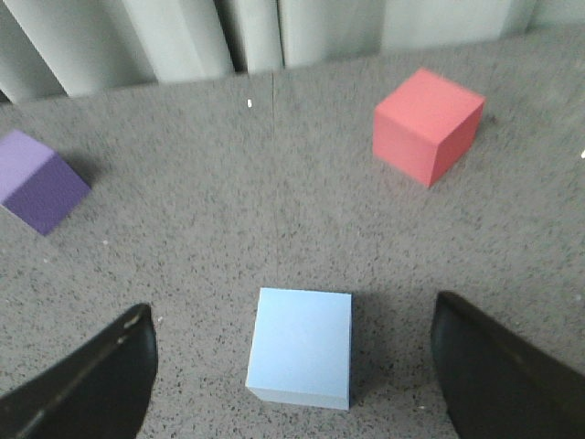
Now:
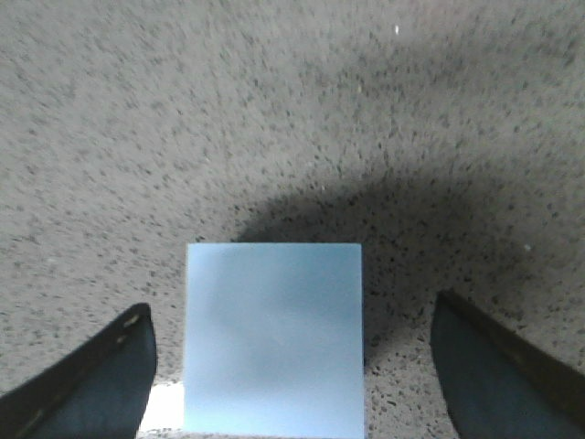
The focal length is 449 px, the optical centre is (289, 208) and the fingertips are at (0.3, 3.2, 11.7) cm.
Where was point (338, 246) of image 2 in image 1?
[338, 294]
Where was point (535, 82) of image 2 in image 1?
[458, 237]
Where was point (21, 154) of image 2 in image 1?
[155, 254]
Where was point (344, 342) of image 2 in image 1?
[340, 343]
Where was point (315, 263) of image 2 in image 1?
[326, 302]
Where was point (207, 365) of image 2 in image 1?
[263, 353]
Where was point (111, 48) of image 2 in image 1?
[219, 202]
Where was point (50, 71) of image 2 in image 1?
[182, 211]
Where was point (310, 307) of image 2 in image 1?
[322, 324]
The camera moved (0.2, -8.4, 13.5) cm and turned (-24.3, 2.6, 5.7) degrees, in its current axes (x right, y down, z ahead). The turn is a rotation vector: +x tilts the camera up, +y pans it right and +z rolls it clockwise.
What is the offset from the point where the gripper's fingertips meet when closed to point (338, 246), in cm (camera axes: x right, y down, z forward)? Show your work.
Match in image 1: (338, 294)
Lens distortion: small
Corrected for the turn = (338, 294) rotated by (24.3, -2.6, -5.7) degrees = (316, 97)
Disparity in y = 97 − 246 = -149 px
Pixels from centre = 97 − 208 = -111 px
Depth = (focal length × move down − pixels from centre × move ahead) / disparity = (449 × (-8.4) − (-111) × 13.5) / (-149) = (-3771.6 − (-1498.5)) / (-149) = -2273.1 / (-149) = 15.3 cm
Right of the camera = (x − centre x) × depth / focal length = (338 − 289) × 15.3 / 449 = 1.7 cm
Down from the camera = (y − centre y) × depth / focal length = (246 − 208) × 15.3 / 449 = 1.3 cm
Offset = (right, down, depth) − fingertips = (1.7, 1.3, 15.3) − (0.3, 3.2, 11.7) = (1.4, -1.9, 3.6) cm
Between the fingers? no
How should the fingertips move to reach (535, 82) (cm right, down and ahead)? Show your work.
Match in image 1: (458, 237)
Lens distortion: small
Corrected for the turn = (458, 237) rotated by (24.3, -2.6, -5.7) degrees = (439, 23)
Disparity in x = 439 − 535 = -96 px
Pixels from centre = 439 − 289 = 150 px
Depth = (focal length × move right − pixels from centre × move ahead) / disparity = (449 × 0.2 − 150 × 13.5) / (-96) = (89.8 − 2025) / (-96) = -1935.2 / (-96) = 20.2 cm
Right of the camera = (x − centre x) × depth / focal length = (535 − 289) × 20.2 / 449 = 11.1 cm
Down from the camera = (y − centre y) × depth / focal length = (82 − 208) × 20.2 / 449 = -5.7 cm
Offset = (right, down, depth) − fingertips = (11.1, -5.7, 20.2) − (0.3, 3.2, 11.7) = (10.8, -8.9, 8.5) cm
Between the fingers? no
